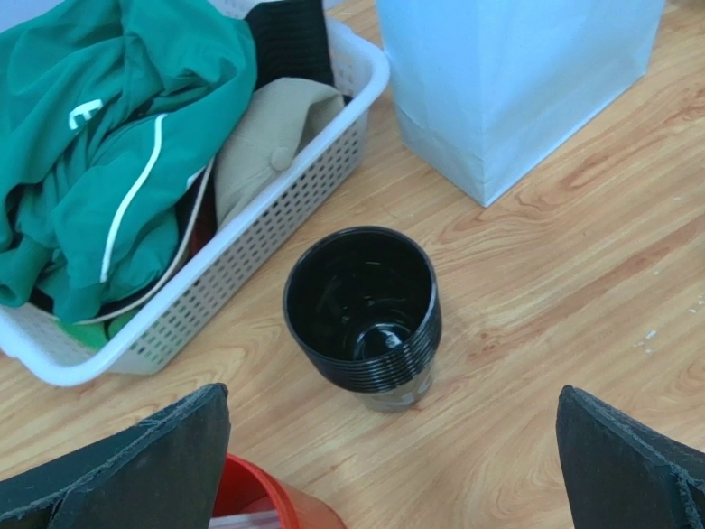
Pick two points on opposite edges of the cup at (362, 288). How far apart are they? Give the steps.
True span ≈ 10.7 cm
Edges: (362, 227), (362, 401)
Span in pixels = 401 - 227 = 174 px
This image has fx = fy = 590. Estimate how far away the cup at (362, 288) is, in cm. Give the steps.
Depth = focal length × true span / span in pixels = 590 × 10.7 / 174 = 36.3 cm
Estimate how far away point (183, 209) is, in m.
0.41
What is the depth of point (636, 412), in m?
0.42
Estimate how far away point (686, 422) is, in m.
0.41
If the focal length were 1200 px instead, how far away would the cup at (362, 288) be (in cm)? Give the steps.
Depth = focal length × true span / span in pixels = 1200 × 10.7 / 174 = 73.8 cm
